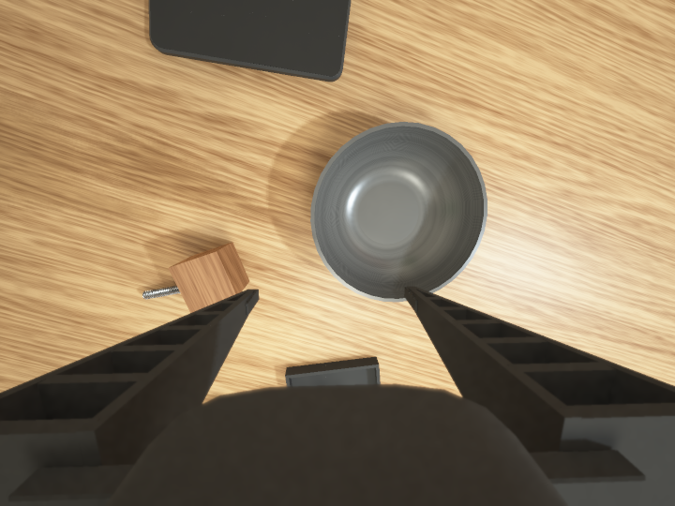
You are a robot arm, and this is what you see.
> Lateral offset direction of the cube relative to the TCP: left or right?
a) right
b) left
b
> Find the left/right offset of the bowl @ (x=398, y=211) relative to the tips of the gripper.
a) right 0.062m
b) left 0.062m
a
> For a straight-on approach to the phone, what lateral and vertical repositioning does the gripper need first?
a) right 0.058m / up 0.177m
b) left 0.058m / up 0.177m
c) left 0.058m / down 0.177m
d) right 0.058m / down 0.177m
b
